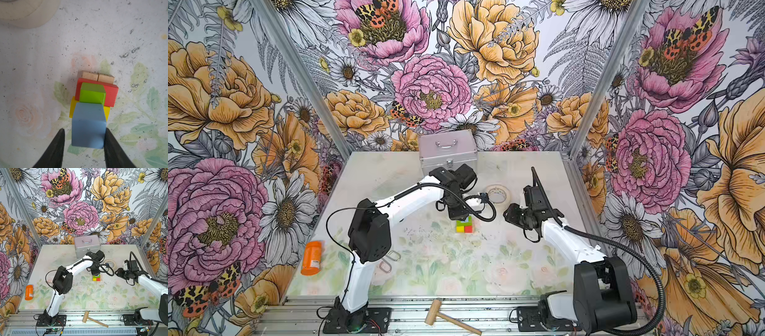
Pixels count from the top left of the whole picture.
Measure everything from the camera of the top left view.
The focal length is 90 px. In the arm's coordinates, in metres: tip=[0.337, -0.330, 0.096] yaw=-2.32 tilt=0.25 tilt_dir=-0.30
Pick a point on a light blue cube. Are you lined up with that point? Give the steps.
Light blue cube: at (88, 138)
Where the gripper would land: (83, 135)
Gap right in the picture ≈ 0.006 m
Gap up in the picture ≈ 0.004 m
Picture right, in the arm's axes = (cos(yaw), sin(yaw)) = (cos(-2.32), sin(-2.32)) = (-0.681, -0.732)
Picture up, in the arm's axes = (-sin(yaw), cos(yaw)) = (0.732, -0.681)
Move = gap right × picture right + gap up × picture up = 0.006 × (-0.681, -0.732) + 0.004 × (0.732, -0.681) = (-0.001, -0.007) m
New position = tip + move = (0.337, -0.330) + (-0.001, -0.007) = (0.336, -0.337) m
Distance to move = √((-0.001)² + (-0.007)²) = 0.007 m
Lined up (within 0.02 m)? 0.007 < 0.02, so yes
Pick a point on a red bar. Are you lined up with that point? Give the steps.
Red bar: at (111, 94)
Where the gripper would land: (83, 135)
Gap right in the picture ≈ 0.035 m
Gap up in the picture ≈ 0.021 m
Picture right, in the arm's axes = (cos(yaw), sin(yaw)) = (cos(-2.32), sin(-2.32)) = (-0.681, -0.732)
Picture up, in the arm's axes = (-sin(yaw), cos(yaw)) = (0.732, -0.681)
Move = gap right × picture right + gap up × picture up = 0.035 × (-0.681, -0.732) + 0.021 × (0.732, -0.681) = (-0.008, -0.040) m
New position = tip + move = (0.337, -0.330) + (-0.008, -0.040) = (0.329, -0.370) m
Distance to move = √((-0.008)² + (-0.040)²) = 0.041 m
Lined up (within 0.02 m)? 0.041 ≥ 0.02, so no
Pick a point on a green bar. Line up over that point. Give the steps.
Green bar: at (92, 94)
Where the gripper would land: (83, 135)
Gap right in the picture ≈ 0.008 m
Gap up in the picture ≈ 0.032 m
Picture right, in the arm's axes = (cos(yaw), sin(yaw)) = (cos(-2.32), sin(-2.32)) = (-0.681, -0.732)
Picture up, in the arm's axes = (-sin(yaw), cos(yaw)) = (0.732, -0.681)
Move = gap right × picture right + gap up × picture up = 0.008 × (-0.681, -0.732) + 0.032 × (0.732, -0.681) = (0.018, -0.028) m
New position = tip + move = (0.337, -0.330) + (0.018, -0.028) = (0.355, -0.358) m
Distance to move = √(0.018² + (-0.028)²) = 0.033 m
Lined up already (within 0.02 m)? 0.033 ≥ 0.02, so no
